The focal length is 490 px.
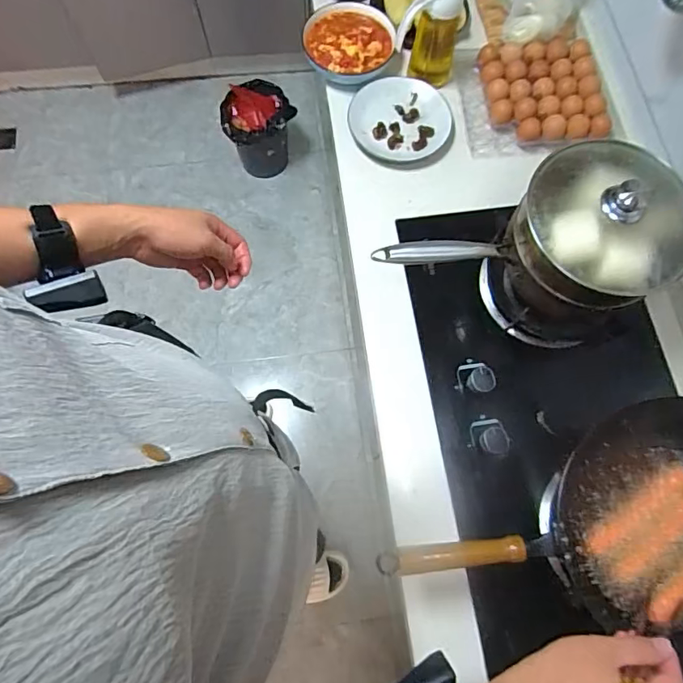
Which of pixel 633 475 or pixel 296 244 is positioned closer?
pixel 633 475

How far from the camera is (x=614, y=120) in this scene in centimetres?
97.1

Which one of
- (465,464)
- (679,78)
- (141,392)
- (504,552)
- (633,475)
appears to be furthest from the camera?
(679,78)

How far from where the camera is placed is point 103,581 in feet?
0.682

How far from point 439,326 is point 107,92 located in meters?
2.247

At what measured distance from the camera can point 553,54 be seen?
3.369ft

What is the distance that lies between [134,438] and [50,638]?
0.115 m

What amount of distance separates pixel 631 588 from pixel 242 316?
1504 millimetres

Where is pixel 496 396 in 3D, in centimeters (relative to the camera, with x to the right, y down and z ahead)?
(26.7, 9.4, 83.6)

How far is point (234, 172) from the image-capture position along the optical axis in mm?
2066

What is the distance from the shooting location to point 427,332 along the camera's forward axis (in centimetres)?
89.7

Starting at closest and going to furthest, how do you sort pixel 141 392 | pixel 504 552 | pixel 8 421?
pixel 8 421
pixel 141 392
pixel 504 552

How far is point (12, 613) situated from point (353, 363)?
162.1cm

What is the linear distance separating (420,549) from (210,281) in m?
0.434

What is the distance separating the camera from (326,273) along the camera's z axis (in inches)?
75.07

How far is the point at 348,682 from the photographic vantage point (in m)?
1.459

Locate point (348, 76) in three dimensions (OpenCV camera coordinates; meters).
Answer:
(0.015, -0.566, 1.036)

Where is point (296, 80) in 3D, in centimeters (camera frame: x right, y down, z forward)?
(-21.7, -126.1, 234.5)

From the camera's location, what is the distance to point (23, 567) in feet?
0.607

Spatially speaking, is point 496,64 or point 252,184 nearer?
point 496,64

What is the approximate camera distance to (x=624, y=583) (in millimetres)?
641

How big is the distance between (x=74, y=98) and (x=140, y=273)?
3.707 ft

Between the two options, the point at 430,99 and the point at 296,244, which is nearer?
the point at 430,99
